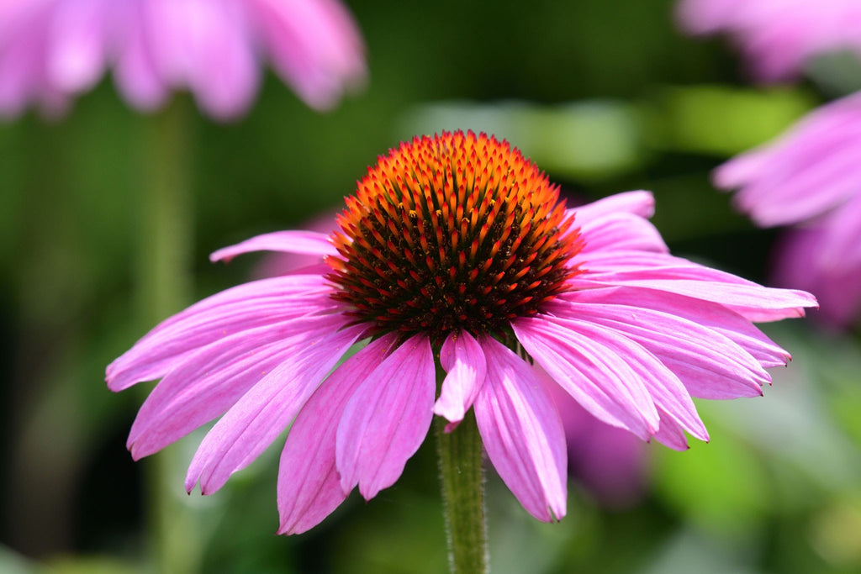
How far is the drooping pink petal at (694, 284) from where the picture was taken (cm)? Around 18.3 centimetres.
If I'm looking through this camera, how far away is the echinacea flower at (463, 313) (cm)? Looks like 18.7 centimetres.
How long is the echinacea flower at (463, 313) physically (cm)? Maybe 9.0 centimetres.
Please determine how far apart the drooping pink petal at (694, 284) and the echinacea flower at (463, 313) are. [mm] 30 millimetres
